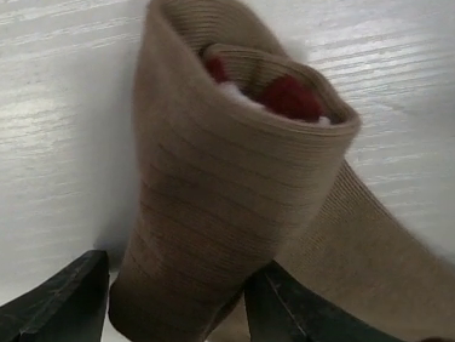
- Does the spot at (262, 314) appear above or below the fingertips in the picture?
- Below
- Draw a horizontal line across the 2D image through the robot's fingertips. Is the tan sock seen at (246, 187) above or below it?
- Above
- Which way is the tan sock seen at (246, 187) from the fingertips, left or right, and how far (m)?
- Right: 0.018m
